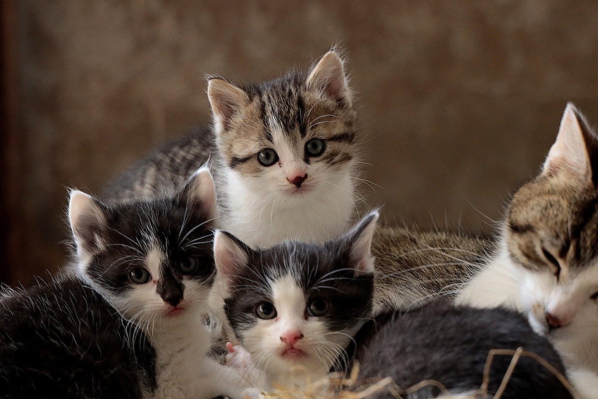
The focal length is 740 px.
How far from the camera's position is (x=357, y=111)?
11.4ft

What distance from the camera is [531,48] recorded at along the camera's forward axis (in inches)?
227

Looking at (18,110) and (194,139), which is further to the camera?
(18,110)

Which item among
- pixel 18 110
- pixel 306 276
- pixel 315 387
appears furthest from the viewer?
pixel 18 110

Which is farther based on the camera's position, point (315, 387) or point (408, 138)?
point (408, 138)

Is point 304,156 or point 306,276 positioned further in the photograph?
point 304,156

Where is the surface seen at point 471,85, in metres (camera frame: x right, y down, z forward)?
(1.36, -0.89, 5.77)

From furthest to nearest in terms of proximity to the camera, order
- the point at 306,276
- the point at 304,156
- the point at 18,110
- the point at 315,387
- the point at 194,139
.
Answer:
1. the point at 18,110
2. the point at 194,139
3. the point at 304,156
4. the point at 306,276
5. the point at 315,387

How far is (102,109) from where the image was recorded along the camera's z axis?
5.60m

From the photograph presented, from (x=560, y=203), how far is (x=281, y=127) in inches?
50.1

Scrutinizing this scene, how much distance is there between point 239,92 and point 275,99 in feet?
0.53

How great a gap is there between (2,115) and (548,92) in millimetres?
4123

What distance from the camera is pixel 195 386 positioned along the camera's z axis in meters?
2.41

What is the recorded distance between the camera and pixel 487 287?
7.90 feet

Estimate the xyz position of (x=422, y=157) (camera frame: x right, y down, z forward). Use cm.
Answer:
(97, -33, 583)

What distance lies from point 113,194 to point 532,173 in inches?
78.1

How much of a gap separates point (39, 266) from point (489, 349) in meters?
4.42

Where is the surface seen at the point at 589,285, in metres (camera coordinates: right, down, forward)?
(0.80, 0.24, 2.01)

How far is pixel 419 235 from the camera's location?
3.23 metres

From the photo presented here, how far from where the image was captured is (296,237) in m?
3.07

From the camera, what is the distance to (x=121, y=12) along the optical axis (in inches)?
218

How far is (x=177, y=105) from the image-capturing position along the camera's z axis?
5612 mm

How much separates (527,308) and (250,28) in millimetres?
3920
